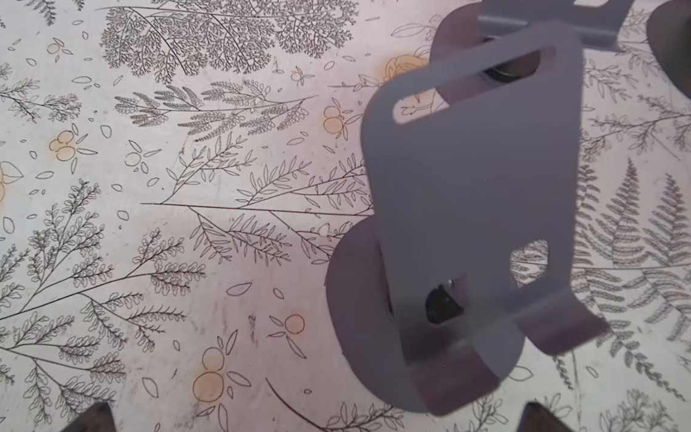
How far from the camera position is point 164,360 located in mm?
173

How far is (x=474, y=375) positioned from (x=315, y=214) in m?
0.102

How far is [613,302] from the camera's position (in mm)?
188

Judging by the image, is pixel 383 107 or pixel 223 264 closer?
pixel 383 107

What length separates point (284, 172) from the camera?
8.07 inches

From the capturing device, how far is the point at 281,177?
0.204 metres

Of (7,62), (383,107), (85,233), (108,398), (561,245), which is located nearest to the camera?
(383,107)

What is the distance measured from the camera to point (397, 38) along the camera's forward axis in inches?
9.34

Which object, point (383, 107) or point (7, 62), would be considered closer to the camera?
point (383, 107)

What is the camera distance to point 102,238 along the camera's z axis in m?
0.190

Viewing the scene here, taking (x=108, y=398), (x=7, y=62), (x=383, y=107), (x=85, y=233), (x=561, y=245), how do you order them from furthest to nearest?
1. (x=7, y=62)
2. (x=85, y=233)
3. (x=108, y=398)
4. (x=561, y=245)
5. (x=383, y=107)

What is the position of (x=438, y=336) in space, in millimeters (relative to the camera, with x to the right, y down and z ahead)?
(26, 33, 123)

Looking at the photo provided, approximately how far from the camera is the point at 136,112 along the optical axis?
0.215 m

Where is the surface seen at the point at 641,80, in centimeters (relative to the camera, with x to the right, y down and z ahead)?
(16.1, -7.0, 23.1)

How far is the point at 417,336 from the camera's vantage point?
119 mm

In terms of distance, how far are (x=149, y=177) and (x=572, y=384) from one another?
0.211 m

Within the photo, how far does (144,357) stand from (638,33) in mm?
307

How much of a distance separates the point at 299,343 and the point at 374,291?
0.127 ft

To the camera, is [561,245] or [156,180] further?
[156,180]

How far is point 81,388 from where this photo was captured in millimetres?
168

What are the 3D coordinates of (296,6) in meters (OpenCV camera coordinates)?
(-0.032, -0.121, 0.244)

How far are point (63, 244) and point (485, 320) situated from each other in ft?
0.621

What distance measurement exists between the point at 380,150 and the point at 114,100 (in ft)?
0.633
